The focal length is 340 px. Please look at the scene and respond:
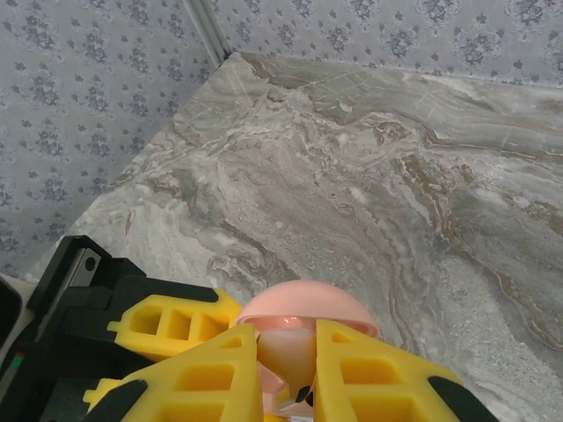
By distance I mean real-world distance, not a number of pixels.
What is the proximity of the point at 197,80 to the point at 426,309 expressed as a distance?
0.703 metres

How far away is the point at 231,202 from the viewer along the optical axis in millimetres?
522

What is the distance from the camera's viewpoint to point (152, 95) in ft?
2.380

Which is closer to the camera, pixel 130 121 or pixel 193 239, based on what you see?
pixel 193 239

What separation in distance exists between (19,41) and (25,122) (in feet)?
0.398

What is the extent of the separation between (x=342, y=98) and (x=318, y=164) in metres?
0.148

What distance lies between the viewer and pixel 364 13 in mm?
554

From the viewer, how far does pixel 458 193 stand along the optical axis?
42.1 centimetres

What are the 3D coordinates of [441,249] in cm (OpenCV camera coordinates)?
(18.0, 4.3, 38.9)

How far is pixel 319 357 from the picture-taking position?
72mm

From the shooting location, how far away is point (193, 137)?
642 millimetres

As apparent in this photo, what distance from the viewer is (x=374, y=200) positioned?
1.482 feet

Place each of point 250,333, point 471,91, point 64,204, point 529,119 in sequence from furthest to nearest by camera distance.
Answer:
point 64,204 → point 471,91 → point 529,119 → point 250,333

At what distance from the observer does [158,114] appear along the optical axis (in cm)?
75.2

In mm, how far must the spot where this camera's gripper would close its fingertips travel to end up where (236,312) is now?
41

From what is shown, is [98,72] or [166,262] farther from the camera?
[98,72]

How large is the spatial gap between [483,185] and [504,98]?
156 mm

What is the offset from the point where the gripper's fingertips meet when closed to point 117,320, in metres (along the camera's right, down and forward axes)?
(-0.066, 0.007, 0.040)

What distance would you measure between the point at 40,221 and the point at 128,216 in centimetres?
19.5

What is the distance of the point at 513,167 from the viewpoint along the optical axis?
41.8 cm

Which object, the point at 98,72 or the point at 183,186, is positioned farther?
the point at 98,72

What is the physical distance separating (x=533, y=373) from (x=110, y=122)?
2.441ft

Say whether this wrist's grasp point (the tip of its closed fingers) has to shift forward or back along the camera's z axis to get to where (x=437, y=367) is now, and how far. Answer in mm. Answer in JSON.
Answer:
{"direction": "back", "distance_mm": 27}

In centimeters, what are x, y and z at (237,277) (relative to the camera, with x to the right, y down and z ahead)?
(-5.8, 8.6, 44.7)

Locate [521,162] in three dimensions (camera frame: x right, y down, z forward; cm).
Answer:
(29.4, -6.1, 41.9)

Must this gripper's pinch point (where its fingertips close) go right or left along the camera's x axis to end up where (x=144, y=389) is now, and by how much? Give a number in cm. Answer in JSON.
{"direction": "left", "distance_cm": 2.6}

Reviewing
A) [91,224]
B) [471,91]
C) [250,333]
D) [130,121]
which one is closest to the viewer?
[250,333]
